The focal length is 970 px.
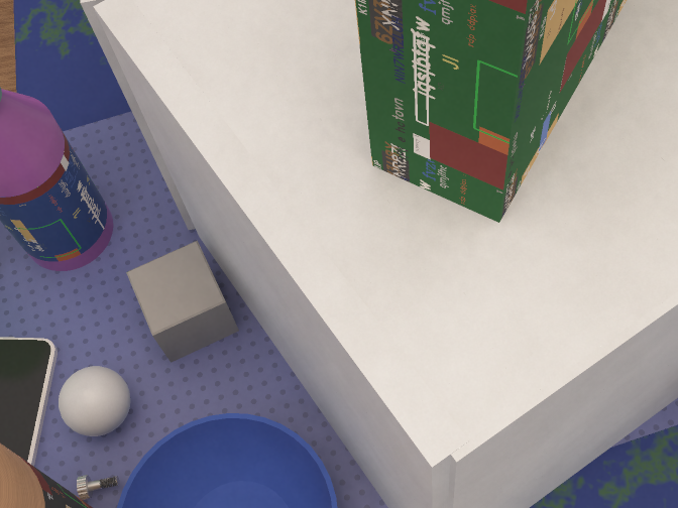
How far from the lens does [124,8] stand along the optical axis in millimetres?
461

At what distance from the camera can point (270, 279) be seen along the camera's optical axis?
45.4 cm

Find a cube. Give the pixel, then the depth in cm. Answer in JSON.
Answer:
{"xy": [182, 301], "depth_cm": 59.6}

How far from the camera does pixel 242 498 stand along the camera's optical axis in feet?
1.911

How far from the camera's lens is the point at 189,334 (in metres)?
0.608

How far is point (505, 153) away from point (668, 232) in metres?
0.085

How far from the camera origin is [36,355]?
24.90 inches

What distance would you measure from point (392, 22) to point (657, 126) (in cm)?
14.9

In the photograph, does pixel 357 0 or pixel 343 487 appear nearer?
pixel 357 0

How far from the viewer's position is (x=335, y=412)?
536 mm

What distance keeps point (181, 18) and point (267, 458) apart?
264 millimetres

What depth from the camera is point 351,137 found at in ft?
1.371

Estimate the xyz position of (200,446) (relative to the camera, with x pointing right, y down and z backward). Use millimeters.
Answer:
(-82, 113, -575)

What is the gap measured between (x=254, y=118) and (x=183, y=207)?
22.9 cm

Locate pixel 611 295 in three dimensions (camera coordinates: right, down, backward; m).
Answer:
(0.106, 0.016, -0.374)

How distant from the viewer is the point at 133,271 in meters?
0.609

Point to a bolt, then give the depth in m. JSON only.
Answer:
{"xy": [91, 486], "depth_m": 0.588}

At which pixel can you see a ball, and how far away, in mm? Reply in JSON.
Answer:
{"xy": [94, 401], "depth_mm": 580}

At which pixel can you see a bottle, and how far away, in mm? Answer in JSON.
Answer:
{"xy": [24, 169], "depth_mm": 564}
